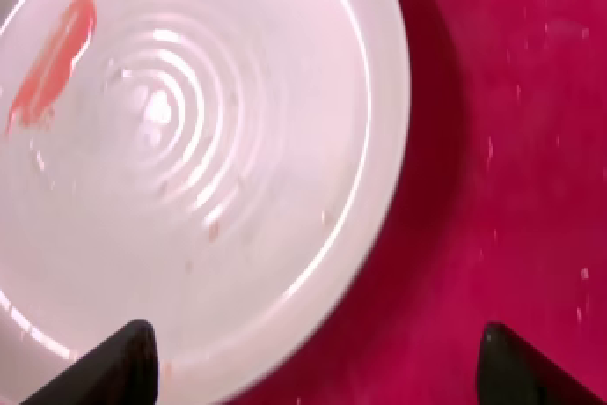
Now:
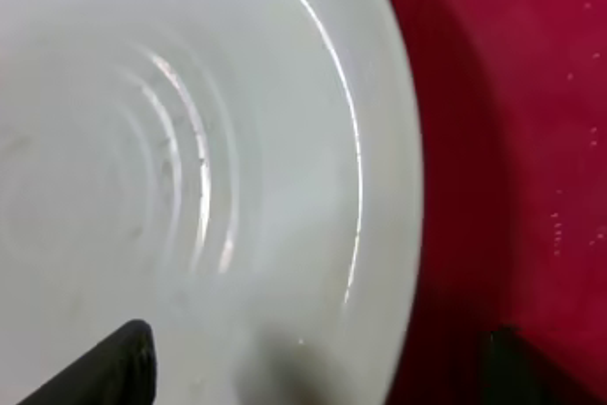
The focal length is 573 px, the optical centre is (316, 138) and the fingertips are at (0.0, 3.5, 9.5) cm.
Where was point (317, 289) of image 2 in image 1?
[322, 202]
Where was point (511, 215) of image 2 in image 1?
[462, 141]
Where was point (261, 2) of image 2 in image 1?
out of view
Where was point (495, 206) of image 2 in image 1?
[452, 136]
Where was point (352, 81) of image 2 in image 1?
[369, 54]
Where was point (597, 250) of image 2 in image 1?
[512, 164]
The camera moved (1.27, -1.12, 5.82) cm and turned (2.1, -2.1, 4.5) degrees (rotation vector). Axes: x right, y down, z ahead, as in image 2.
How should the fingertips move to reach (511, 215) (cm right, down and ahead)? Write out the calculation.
Match in image 1: (462, 141)
Lens distortion: small
Corrected for the turn = (462, 141) rotated by (-2.1, 2.1, -4.5) degrees = (485, 150)
Disparity in y = 150 - 215 = -65 px
Pixels from centre = 150 - 138 = 12 px
Depth = (focal length × move down - pixels from centre × move ahead) / disparity = (573 × (-1.12) - 12 × 5.82) / (-65) = (-641.76 - 69.84) / (-65) = -711.6 / (-65) = 10.9 cm
Right of the camera = (x - centre x) × depth / focal length = (511 - 316) × 10.9 / 573 = 3.7 cm
Down from the camera = (y - centre y) × depth / focal length = (215 - 138) × 10.9 / 573 = 1.5 cm
From the fingertips = (right, down, depth) - fingertips = (3.7, 1.5, 10.9) - (0.0, 3.5, 9.5) = (3.7, -2.0, 1.4) cm
Would closing now pinch that exact spot? no
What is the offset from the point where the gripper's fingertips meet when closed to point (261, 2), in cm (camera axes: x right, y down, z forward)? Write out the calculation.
Match in image 1: out of view, so can't triangulate
Estimated depth ≈ 12.9 cm
Right of the camera = (x - centre x) × depth / focal length = (261 - 316) × 12.9 / 573 = -1.2 cm
Down from the camera = (y - centre y) × depth / focal length = (2 - 138) × 12.9 / 573 = -3.1 cm
From the fingertips = (right, down, depth) - fingertips = (-1.2, -3.1, 12.9) - (0.0, 3.5, 9.5) = (-1.2, -6.6, 3.4) cm
Would closing now pinch that exact spot? no
